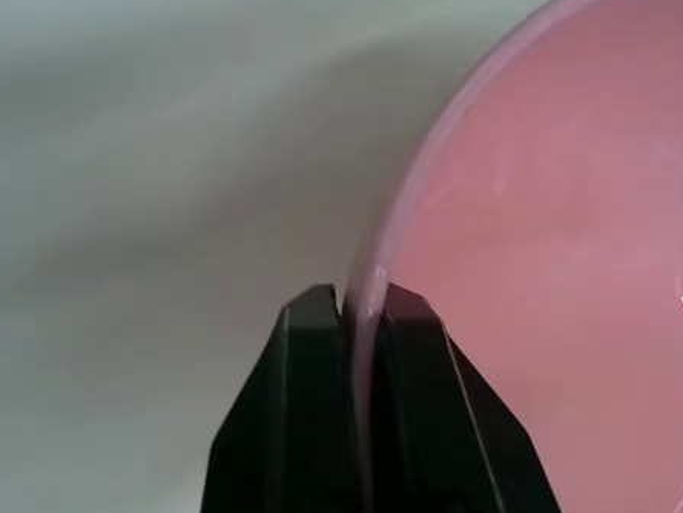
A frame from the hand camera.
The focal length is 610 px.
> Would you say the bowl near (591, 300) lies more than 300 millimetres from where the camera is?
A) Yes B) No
B)
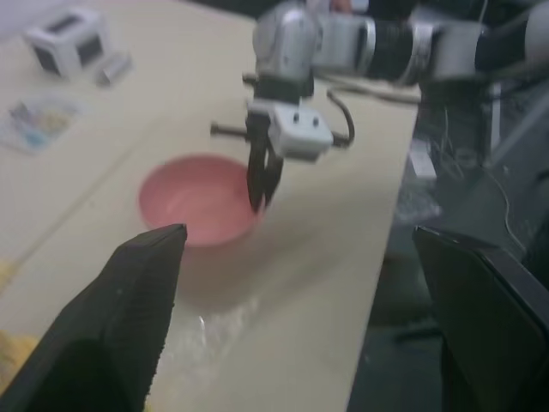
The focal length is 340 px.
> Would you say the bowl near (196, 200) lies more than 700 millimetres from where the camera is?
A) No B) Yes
A)
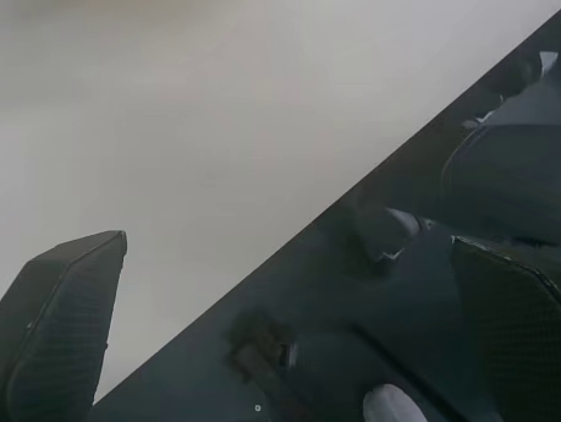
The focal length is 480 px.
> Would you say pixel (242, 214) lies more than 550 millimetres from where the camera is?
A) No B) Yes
A)
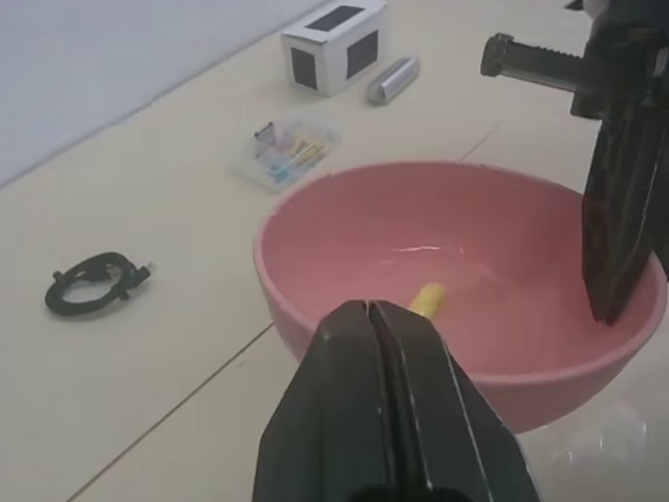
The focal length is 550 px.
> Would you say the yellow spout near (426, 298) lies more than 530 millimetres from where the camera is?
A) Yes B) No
B)
